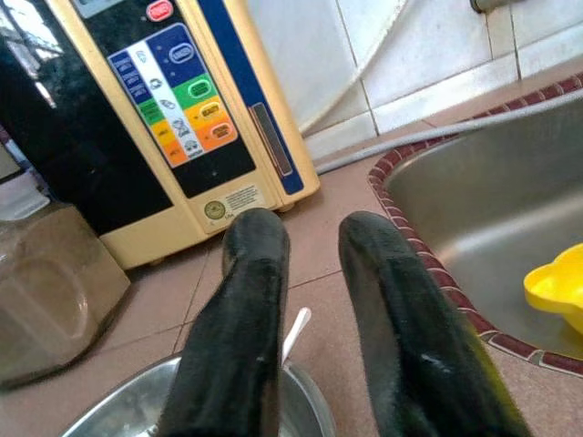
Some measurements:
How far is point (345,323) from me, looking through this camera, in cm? 21
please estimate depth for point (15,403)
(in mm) 272
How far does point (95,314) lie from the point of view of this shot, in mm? 296
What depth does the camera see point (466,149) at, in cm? 41
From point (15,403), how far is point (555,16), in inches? 27
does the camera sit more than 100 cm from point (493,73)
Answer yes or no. no
